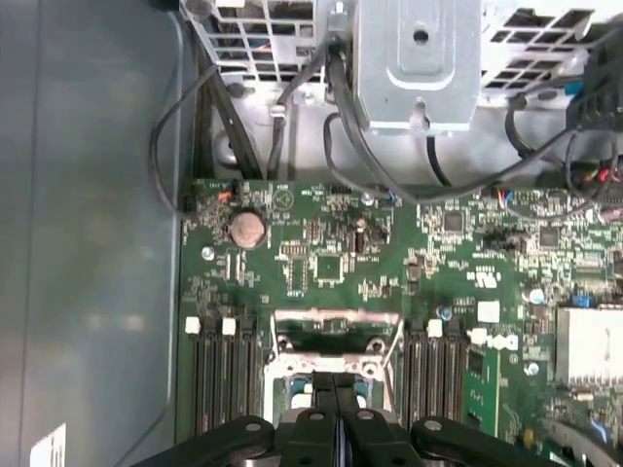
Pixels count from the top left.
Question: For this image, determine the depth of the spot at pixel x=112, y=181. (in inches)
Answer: Approx. 6 inches.

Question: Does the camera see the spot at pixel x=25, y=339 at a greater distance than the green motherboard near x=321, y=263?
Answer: No.

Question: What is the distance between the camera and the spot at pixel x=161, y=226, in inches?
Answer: Approx. 8 inches.

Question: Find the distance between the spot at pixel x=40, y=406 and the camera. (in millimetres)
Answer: Approx. 116 millimetres.

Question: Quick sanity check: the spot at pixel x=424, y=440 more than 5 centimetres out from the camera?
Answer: Yes.

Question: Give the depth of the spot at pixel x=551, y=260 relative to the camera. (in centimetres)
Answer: Approx. 23 centimetres.

